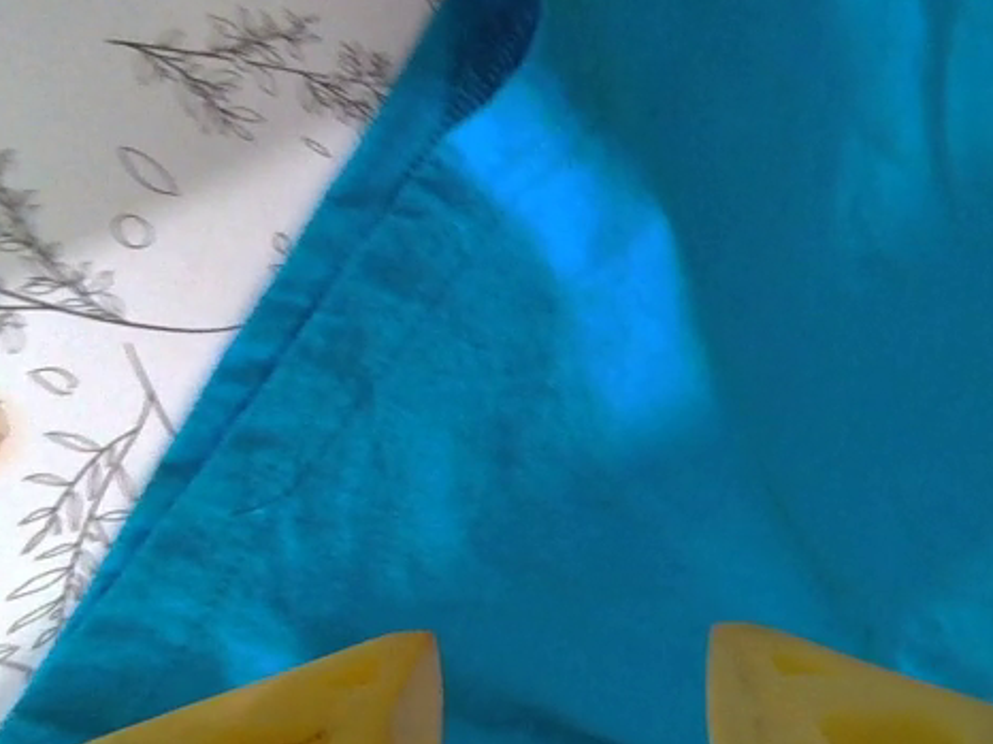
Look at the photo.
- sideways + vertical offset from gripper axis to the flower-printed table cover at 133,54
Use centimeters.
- left 7.8 centimetres / up 5.8 centimetres
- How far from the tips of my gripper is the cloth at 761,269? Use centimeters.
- about 15.5 centimetres
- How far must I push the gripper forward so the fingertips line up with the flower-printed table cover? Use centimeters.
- about 8.7 centimetres
